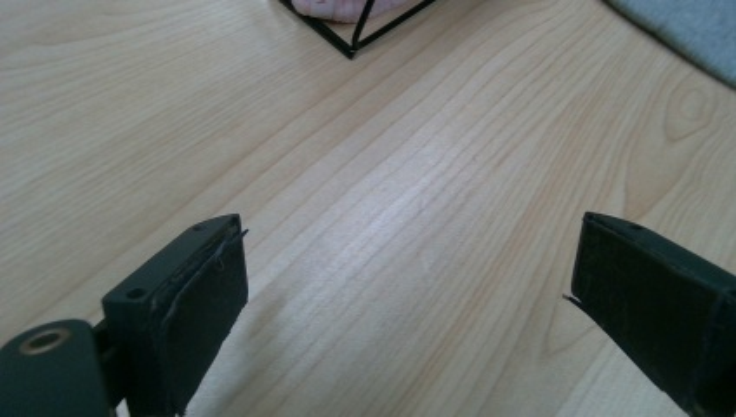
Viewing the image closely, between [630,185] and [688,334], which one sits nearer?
[688,334]

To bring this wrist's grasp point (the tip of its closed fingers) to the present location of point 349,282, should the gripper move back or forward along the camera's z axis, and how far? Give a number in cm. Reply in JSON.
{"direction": "forward", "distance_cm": 2.1}

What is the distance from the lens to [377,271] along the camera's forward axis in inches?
5.40

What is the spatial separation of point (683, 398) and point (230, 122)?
16.0 centimetres

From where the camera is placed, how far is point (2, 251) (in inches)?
4.94

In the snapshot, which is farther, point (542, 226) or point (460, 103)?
point (460, 103)

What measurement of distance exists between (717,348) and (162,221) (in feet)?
0.499

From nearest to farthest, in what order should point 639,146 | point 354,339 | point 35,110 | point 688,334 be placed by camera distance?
point 688,334
point 354,339
point 35,110
point 639,146

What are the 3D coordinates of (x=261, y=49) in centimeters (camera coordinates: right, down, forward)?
(-5.0, -7.4, 17.5)

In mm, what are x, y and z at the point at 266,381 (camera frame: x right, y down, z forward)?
(-32, 54, 118)

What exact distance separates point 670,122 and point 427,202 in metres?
0.136

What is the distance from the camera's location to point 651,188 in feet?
0.547

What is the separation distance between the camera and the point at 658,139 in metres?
0.179

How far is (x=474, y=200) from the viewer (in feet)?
0.505

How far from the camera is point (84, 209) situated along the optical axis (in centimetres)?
13.4

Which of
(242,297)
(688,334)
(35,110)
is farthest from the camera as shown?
(35,110)

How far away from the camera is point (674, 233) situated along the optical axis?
6.22 inches

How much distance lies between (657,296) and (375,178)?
10.2 centimetres

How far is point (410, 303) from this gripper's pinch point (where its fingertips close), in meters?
0.033

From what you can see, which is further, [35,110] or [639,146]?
[639,146]

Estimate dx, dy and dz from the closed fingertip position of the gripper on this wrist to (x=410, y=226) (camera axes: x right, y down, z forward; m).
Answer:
(0.007, 0.000, 0.032)

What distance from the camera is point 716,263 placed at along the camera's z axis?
0.154 meters

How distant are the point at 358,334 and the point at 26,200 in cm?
12.7

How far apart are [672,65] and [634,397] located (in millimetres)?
176

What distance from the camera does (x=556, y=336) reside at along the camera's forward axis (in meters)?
0.134

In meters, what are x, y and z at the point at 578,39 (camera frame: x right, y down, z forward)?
(0.114, -0.092, 0.203)

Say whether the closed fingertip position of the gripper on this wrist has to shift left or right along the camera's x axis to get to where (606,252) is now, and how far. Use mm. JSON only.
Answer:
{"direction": "right", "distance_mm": 42}
